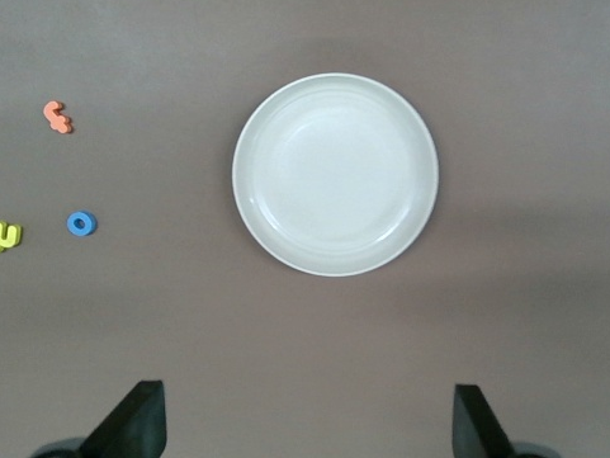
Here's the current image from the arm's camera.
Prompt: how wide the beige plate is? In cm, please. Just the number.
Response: 19.9

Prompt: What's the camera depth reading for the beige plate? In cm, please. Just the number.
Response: 49.6

